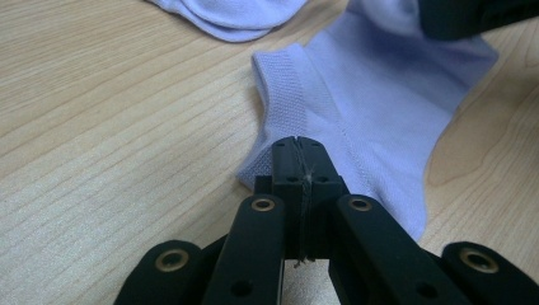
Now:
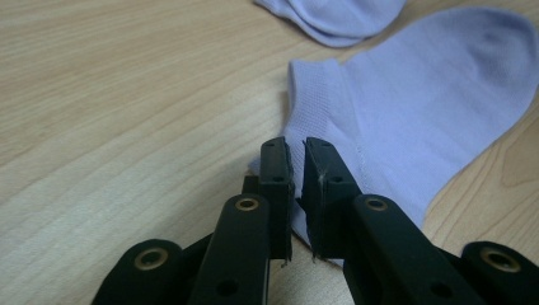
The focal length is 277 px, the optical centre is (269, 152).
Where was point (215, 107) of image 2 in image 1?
[75, 125]
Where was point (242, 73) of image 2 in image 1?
[116, 81]
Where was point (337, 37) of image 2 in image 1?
[237, 30]
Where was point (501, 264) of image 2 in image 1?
on the gripper
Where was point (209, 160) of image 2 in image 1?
[57, 192]
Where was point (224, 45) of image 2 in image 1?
[98, 50]
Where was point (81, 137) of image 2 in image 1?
out of view
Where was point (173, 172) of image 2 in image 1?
[5, 212]
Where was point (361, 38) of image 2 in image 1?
[267, 29]
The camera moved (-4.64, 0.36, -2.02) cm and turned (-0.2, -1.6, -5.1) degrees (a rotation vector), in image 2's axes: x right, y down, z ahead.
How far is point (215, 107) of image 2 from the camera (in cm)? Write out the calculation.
Same point in image 1: (75, 125)
Lens distortion: small
Without the rotation = (75, 125) rotated by (0.2, 1.6, 5.1) degrees = (89, 108)
Disparity in x = 89 − 215 = -126 px
Pixels from centre = 89 − 269 = -180 px
Depth = (focal length × move right − pixels from centre × move ahead) / disparity = (277 × (-4.64) − (-180) × (-2.02)) / (-126) = (-1285.28 − 363.6) / (-126) = -1648.88 / (-126) = 13.1 cm
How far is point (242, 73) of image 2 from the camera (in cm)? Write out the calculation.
Same point in image 1: (116, 81)
Lens distortion: small
Without the rotation = (116, 81) rotated by (0.2, 1.6, 5.1) degrees = (133, 68)
Disparity in x = 133 − 242 = -109 px
Pixels from centre = 133 − 269 = -136 px
Depth = (focal length × move right − pixels from centre × move ahead) / disparity = (277 × (-4.64) − (-136) × (-2.02)) / (-109) = (-1285.28 − 274.72) / (-109) = -1560 / (-109) = 14.3 cm
